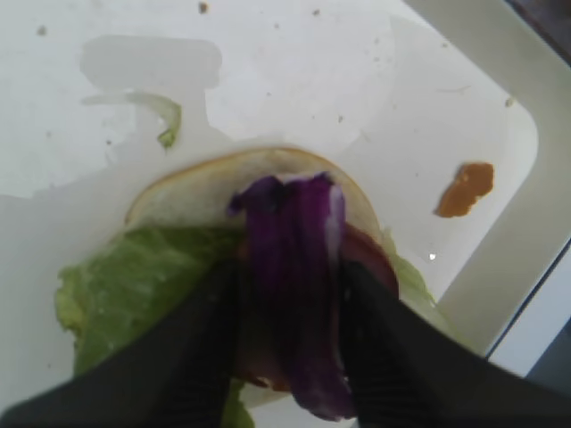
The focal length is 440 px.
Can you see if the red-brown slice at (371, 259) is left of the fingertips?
No

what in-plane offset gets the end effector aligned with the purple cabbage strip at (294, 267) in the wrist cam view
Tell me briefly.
You'd go 0.001 m to the right and 0.014 m up.

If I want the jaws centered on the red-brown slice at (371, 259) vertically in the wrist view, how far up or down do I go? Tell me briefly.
Around 0.008 m up, I think.

